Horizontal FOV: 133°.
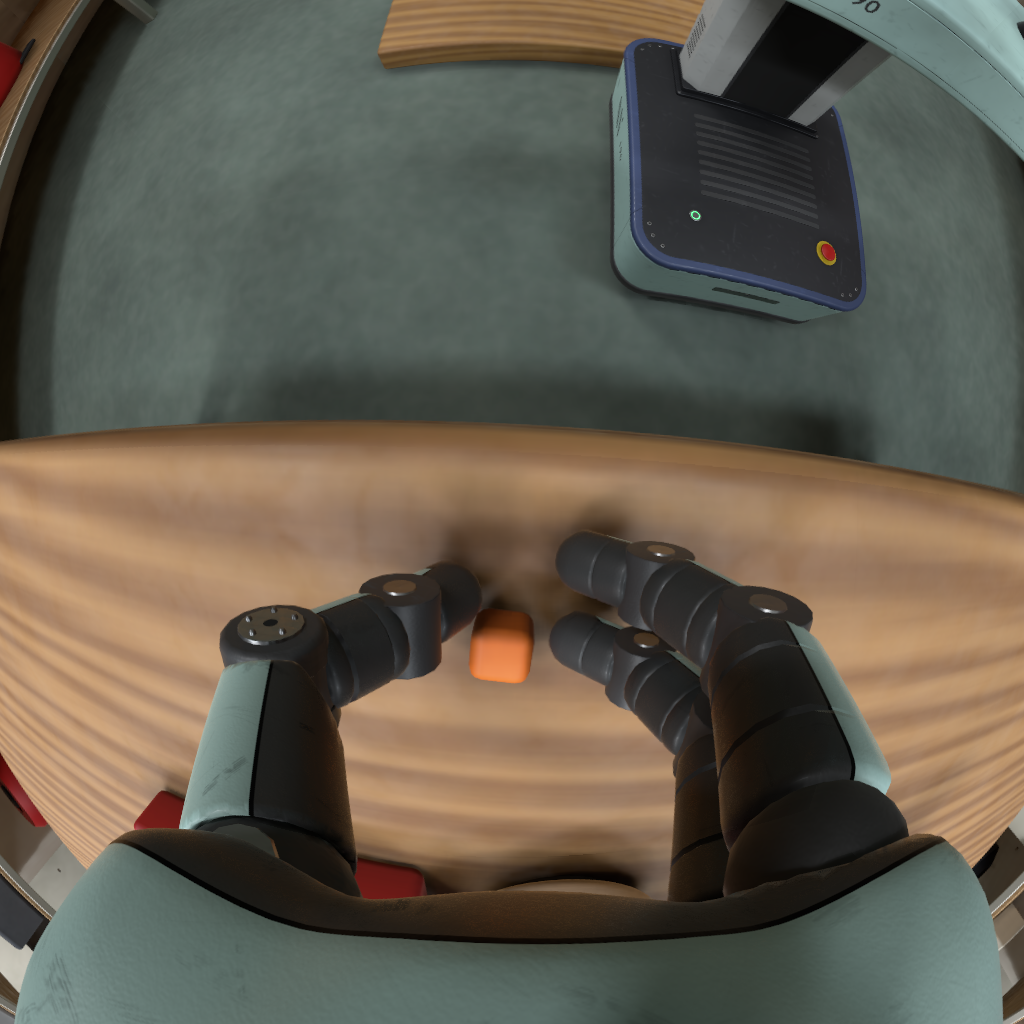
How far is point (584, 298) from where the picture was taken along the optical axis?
841 millimetres

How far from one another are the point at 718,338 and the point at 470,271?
22.00 inches

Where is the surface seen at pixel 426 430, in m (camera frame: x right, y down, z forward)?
(-0.031, -0.030, 0.156)

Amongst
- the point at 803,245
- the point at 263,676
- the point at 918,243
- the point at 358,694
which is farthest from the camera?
the point at 918,243

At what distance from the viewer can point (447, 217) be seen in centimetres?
80.3

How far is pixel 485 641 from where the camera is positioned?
143 mm

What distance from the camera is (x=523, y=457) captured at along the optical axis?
151mm

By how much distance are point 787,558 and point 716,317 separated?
0.88 m

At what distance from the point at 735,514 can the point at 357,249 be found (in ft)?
3.26

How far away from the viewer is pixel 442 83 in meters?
0.70

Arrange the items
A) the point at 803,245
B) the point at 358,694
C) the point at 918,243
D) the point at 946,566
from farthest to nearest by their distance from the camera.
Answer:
the point at 918,243
the point at 803,245
the point at 946,566
the point at 358,694

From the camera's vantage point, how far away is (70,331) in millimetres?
860

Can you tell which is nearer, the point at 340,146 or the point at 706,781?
the point at 706,781

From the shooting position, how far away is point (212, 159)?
2.434 feet

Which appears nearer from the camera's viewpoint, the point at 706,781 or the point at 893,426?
the point at 706,781

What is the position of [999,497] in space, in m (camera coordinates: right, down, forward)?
(0.295, -0.009, 0.147)

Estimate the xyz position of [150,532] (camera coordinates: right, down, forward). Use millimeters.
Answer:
(-176, 10, 163)

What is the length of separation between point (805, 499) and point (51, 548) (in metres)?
0.42

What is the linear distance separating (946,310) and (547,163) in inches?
49.12

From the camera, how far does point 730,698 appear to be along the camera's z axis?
65 millimetres

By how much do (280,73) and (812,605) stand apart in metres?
1.60

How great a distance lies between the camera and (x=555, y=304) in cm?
84.7

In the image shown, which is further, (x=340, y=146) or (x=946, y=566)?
(x=340, y=146)
